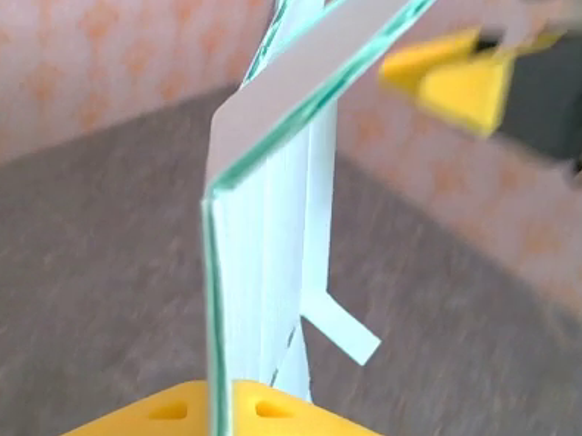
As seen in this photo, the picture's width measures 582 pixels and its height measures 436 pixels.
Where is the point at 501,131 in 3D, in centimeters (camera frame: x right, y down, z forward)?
(9.5, -4.0, 27.7)

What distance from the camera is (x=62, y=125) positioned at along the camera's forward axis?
0.697 m

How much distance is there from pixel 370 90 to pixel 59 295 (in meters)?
0.551

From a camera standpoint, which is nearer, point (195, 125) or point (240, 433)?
point (240, 433)

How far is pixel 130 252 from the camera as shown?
2.029ft

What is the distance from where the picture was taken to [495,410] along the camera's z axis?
62.7cm

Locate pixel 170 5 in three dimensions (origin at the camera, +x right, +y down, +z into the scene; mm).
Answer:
(-154, -273, 719)

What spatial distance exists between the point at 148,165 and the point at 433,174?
41.5 centimetres

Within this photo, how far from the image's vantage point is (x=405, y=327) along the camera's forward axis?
672 millimetres

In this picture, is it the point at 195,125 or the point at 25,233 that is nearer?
the point at 25,233

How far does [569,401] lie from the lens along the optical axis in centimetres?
67.1

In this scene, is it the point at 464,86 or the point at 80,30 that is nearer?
the point at 464,86

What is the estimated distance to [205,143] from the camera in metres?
0.807

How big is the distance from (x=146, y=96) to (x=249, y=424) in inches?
30.23

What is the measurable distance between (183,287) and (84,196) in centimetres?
16.8

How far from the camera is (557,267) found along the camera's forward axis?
32.22 inches

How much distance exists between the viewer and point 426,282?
73.9 cm
